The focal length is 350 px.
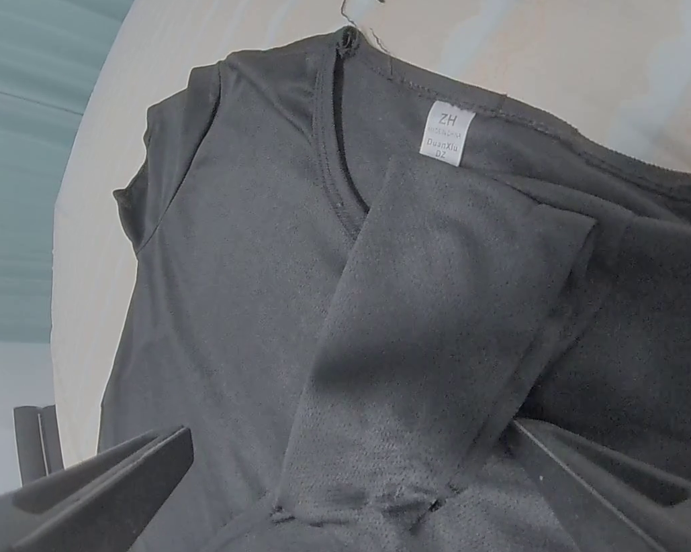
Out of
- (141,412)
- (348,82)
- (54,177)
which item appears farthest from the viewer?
(54,177)

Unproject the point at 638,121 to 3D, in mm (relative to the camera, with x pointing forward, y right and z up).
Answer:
(84, 93, 48)

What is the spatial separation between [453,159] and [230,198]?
5.69 inches

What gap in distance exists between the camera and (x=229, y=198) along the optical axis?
0.693 ft

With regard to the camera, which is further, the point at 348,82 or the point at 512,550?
the point at 348,82

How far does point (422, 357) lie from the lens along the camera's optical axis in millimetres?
107

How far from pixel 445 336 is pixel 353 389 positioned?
0.038 metres

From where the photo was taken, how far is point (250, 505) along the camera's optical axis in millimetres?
172

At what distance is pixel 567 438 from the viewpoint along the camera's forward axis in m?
0.074

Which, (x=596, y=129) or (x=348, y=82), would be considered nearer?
(x=596, y=129)

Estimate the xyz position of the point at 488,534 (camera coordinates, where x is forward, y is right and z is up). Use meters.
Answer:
(0.090, 0.045, -0.082)

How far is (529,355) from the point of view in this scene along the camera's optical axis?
3.63 inches

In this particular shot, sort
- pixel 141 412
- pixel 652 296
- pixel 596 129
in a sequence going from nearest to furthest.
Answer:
pixel 652 296 < pixel 596 129 < pixel 141 412

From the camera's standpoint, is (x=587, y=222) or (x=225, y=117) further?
(x=225, y=117)

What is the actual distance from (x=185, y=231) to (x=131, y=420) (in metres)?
0.205

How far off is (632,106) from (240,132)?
210mm

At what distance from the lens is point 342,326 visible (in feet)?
0.394

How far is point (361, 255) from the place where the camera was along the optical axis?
0.121m

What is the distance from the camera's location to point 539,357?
91 millimetres

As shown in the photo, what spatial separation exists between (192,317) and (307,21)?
211mm

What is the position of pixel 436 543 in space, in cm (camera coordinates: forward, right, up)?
(9.9, 3.1, -9.0)

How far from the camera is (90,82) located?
1.098 metres

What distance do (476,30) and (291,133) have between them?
0.105 meters
